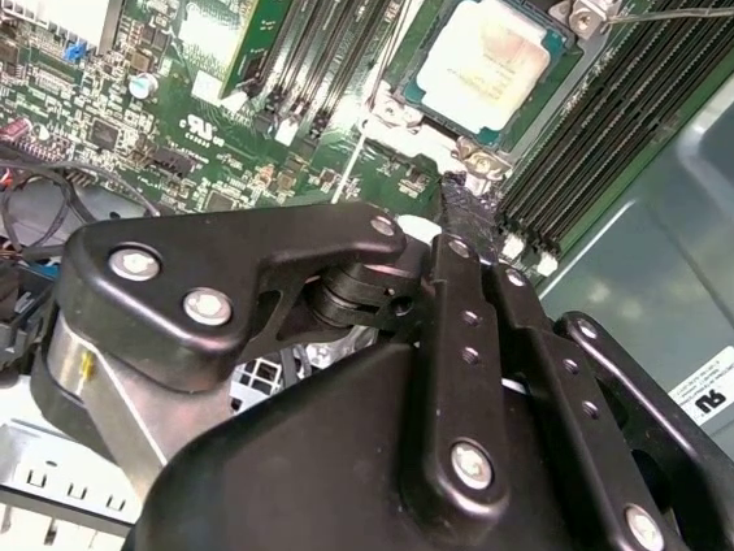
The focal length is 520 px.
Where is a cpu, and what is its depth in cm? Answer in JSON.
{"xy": [487, 53], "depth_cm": 20.2}
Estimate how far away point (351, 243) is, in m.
0.104
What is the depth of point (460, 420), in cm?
6.8
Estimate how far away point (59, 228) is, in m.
0.253
